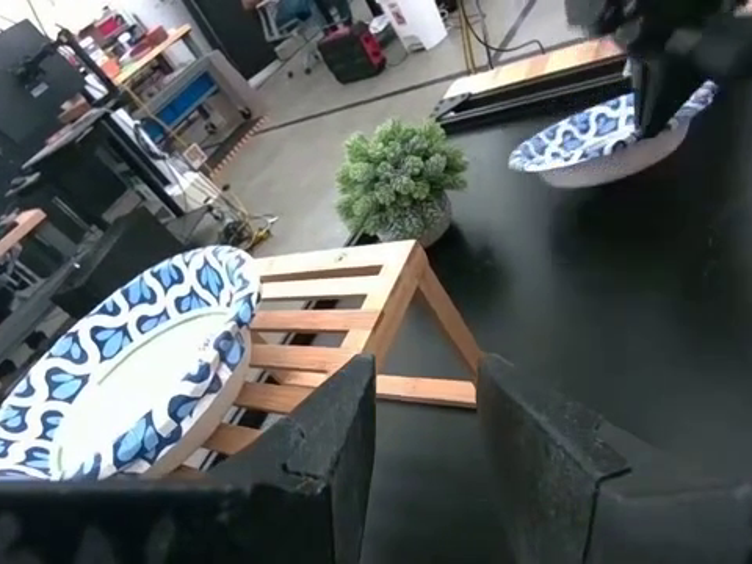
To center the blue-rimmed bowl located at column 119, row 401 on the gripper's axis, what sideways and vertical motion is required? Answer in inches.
Shift 7.0 in to the left and 4.9 in down.
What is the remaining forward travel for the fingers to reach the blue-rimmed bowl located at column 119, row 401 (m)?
0.182 m from the fingertips.
